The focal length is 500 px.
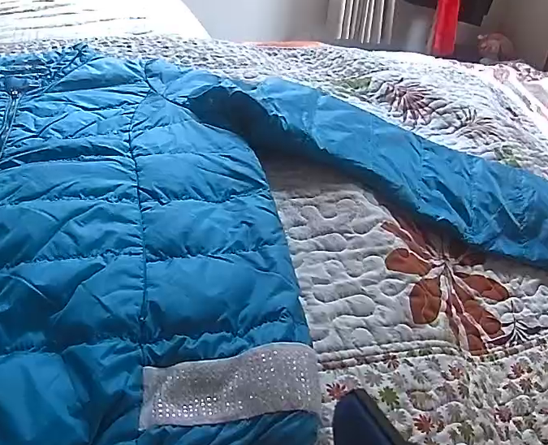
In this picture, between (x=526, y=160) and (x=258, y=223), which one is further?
(x=526, y=160)

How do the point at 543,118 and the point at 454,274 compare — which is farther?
the point at 543,118

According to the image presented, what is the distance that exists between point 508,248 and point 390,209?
0.467ft

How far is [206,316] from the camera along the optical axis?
26.4 cm

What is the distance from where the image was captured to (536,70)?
230.0cm

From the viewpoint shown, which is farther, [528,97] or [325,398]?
[528,97]

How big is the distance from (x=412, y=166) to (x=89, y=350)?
0.399 metres

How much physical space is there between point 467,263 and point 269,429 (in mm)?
311

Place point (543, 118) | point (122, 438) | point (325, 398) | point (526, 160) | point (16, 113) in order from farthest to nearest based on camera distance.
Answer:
point (543, 118) > point (526, 160) > point (16, 113) > point (325, 398) > point (122, 438)

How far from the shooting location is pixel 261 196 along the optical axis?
375 mm

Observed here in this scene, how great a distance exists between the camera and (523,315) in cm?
41.7

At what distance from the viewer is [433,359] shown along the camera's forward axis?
323mm

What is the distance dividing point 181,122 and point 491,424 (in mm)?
356

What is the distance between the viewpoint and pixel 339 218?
1.353 feet

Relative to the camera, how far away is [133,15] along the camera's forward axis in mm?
949

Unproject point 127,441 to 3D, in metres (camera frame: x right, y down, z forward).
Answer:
(-0.063, 0.101, 0.205)

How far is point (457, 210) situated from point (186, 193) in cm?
29.5

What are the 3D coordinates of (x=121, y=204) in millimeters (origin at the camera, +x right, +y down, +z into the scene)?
(-102, -13, 321)

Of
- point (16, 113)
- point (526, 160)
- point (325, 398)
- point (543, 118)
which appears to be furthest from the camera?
point (543, 118)

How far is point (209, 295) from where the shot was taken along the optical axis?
275mm

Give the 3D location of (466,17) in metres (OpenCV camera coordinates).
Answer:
(1.038, -1.017, 2.253)

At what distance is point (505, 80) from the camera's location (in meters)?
1.947
